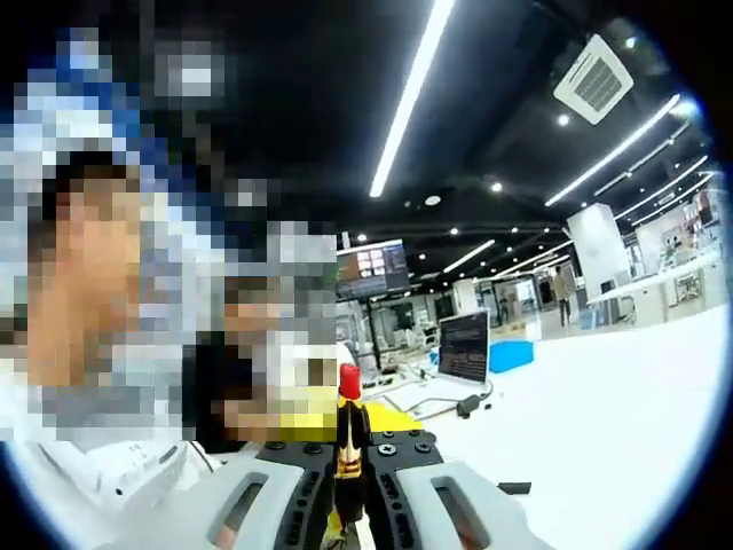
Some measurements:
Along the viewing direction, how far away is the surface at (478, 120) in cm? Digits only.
190
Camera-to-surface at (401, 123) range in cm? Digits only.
166
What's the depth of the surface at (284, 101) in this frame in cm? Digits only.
157
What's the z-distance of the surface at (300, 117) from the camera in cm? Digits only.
179
